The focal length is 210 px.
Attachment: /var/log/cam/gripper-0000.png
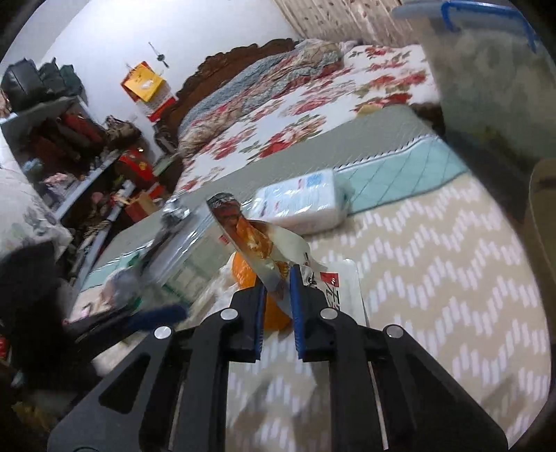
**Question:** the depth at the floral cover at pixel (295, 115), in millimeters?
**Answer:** 737

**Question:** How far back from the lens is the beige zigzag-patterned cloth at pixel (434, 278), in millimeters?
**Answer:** 118

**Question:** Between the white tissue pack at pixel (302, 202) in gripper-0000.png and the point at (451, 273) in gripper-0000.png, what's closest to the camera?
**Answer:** point at (451, 273) in gripper-0000.png

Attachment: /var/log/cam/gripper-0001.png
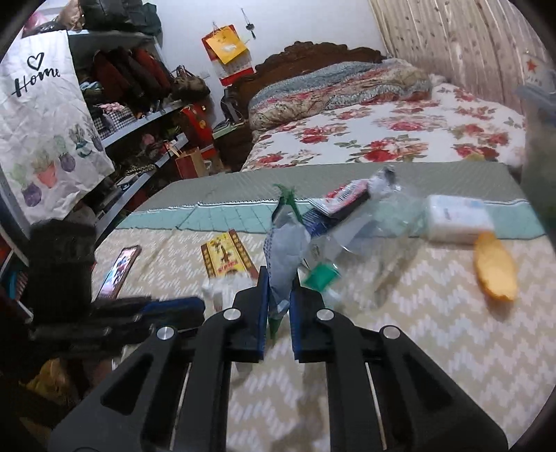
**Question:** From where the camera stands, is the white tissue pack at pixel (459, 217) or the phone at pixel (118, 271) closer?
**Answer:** white tissue pack

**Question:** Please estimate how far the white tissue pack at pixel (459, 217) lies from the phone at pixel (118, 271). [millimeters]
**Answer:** 597

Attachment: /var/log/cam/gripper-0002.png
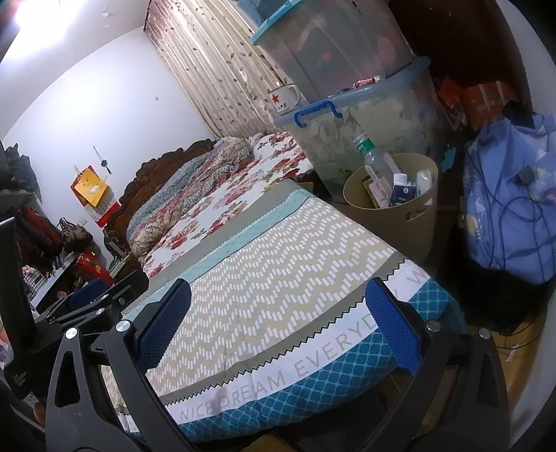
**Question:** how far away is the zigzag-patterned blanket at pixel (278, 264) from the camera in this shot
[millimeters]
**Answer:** 363

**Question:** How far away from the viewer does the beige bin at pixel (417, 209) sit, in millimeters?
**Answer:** 321

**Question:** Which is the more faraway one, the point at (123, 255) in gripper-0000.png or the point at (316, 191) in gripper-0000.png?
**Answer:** point at (123, 255) in gripper-0000.png

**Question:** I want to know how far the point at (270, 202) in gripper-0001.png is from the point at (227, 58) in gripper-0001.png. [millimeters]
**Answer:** 2106

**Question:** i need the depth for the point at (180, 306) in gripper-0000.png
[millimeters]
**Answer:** 165

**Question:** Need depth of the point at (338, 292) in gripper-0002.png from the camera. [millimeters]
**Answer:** 254

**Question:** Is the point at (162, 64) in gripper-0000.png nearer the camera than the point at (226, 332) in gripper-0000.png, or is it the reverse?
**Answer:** point at (226, 332) in gripper-0000.png

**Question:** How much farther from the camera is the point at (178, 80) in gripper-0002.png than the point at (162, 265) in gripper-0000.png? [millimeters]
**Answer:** 1869

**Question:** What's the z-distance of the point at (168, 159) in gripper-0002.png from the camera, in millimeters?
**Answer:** 2211

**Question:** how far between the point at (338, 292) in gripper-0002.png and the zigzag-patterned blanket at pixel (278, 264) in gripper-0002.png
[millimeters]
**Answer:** 133

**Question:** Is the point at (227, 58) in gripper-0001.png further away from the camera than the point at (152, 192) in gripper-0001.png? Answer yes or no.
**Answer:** yes

